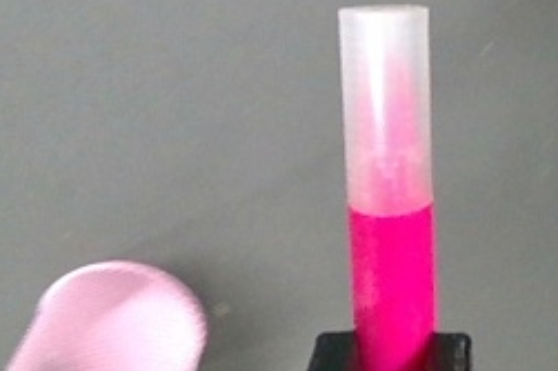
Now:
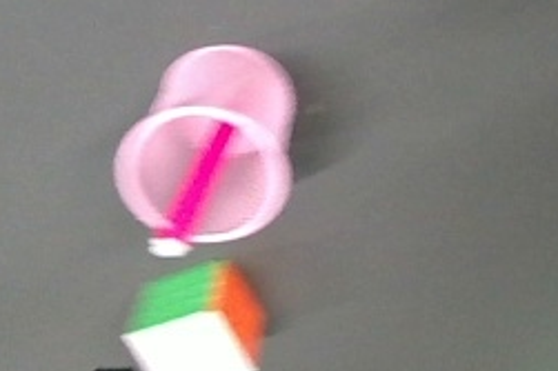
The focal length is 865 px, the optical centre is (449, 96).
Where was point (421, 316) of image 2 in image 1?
out of view
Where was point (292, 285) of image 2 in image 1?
out of view
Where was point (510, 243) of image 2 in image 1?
out of view
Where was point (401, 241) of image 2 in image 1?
out of view
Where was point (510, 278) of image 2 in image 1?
out of view
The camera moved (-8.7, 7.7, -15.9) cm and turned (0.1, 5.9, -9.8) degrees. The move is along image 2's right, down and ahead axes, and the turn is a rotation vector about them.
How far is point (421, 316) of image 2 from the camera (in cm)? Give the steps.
Same point in image 1: out of view, so can't triangulate
Depth ≈ 66.7 cm
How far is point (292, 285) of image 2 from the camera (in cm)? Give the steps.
Same point in image 1: out of view, so can't triangulate
Depth ≈ 64.5 cm
